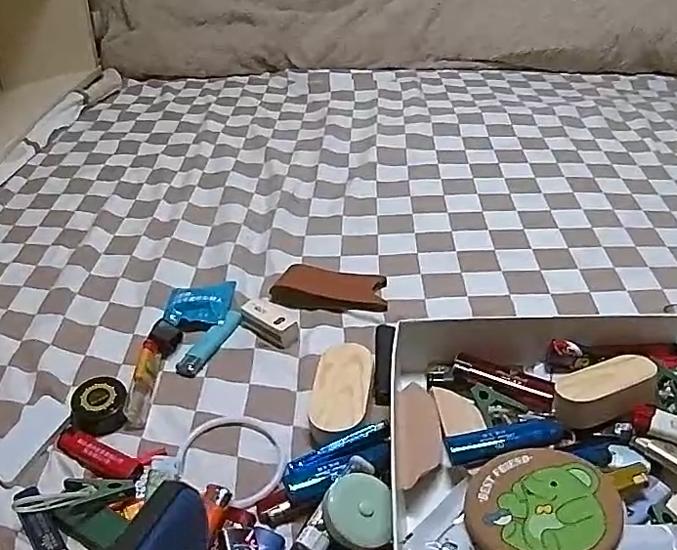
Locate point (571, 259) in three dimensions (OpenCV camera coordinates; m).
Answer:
(0.236, -0.018, 0.582)

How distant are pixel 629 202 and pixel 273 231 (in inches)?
16.69

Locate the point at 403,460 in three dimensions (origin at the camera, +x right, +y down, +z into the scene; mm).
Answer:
(41, 121, 377)

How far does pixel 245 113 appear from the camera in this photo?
0.93 meters

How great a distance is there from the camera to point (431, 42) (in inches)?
41.17

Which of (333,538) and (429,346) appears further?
(429,346)

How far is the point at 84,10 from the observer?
1018 millimetres

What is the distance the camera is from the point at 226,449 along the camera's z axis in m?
0.43

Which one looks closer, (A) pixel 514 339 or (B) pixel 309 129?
(A) pixel 514 339

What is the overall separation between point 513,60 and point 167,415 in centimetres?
89.0

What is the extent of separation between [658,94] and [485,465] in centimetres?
88.6

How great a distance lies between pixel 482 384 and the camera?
0.43 meters

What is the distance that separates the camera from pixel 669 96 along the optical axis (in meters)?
0.93

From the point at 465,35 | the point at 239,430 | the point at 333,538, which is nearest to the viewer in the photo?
the point at 333,538

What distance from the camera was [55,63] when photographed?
1074 millimetres

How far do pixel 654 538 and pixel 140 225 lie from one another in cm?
60.4

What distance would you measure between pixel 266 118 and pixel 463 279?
1.570ft

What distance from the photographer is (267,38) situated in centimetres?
104.2

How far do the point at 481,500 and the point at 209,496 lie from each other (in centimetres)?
17.7

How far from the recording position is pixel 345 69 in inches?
41.83

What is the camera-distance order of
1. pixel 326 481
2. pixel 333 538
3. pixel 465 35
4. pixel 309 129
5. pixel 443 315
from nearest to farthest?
pixel 333 538, pixel 326 481, pixel 443 315, pixel 309 129, pixel 465 35

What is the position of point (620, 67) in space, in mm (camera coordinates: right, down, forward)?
(519, -406, 1005)

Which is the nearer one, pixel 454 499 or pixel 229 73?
pixel 454 499
